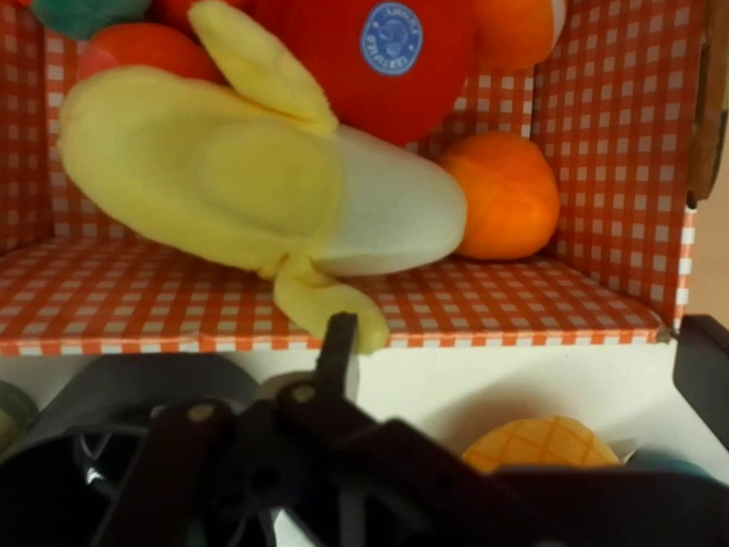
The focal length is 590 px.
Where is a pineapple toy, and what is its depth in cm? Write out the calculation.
Pixel: (543, 443)
Edge pixels: (468, 447), (600, 439)
Apparent size = √((600 − 468)² + (447 − 439)²) = 132 px
Physical size ≈ 6.9 cm
Depth = focal length × physical size / apparent size = 590 × 6.9 / 132 = 30.8 cm
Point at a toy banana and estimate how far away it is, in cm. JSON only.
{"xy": [196, 160], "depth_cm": 14.7}
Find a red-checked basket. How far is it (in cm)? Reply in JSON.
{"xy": [607, 112], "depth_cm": 23.0}
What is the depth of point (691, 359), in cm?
15.0
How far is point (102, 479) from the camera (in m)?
0.29
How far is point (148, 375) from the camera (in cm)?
24.4
